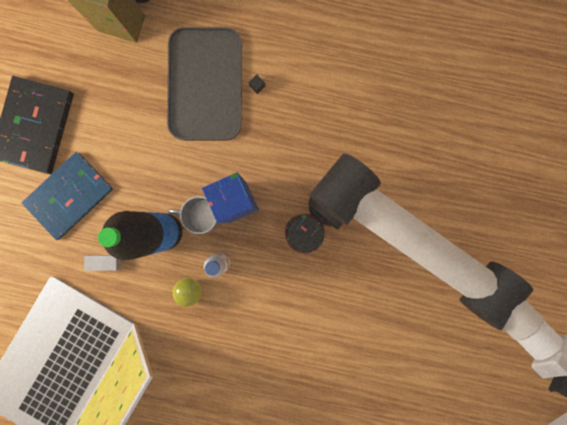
From where the picture was taken, the box near column 229, row 198 is about 75 cm away.
The book near column 66, row 196 is at a depth of 94 cm.
Measured from the camera, the mug near column 197, row 215 is 95 cm away.
The Euclidean distance from the box near column 229, row 198 to the block near column 101, row 263 measures 39 cm.
From where the picture was taken, the block near column 101, row 263 is about 93 cm away.
The distance between the lens and pixel column 76, row 274 is 95 cm.
Seen from the camera, pixel column 94, row 6 lies at a depth of 82 cm.
